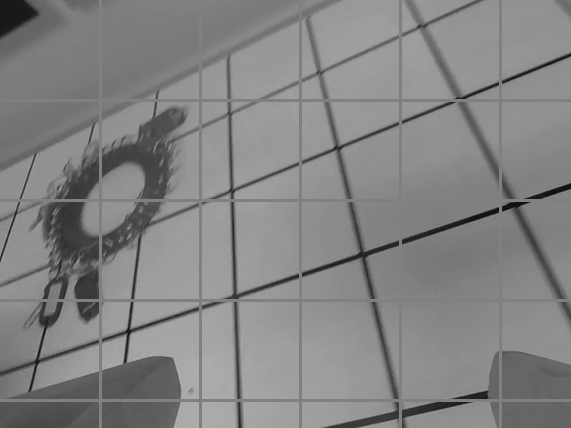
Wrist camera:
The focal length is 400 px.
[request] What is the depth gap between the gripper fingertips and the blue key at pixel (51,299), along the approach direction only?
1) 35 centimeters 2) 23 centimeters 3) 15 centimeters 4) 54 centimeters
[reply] 2
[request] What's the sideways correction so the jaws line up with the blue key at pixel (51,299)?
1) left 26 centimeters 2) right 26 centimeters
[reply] 1
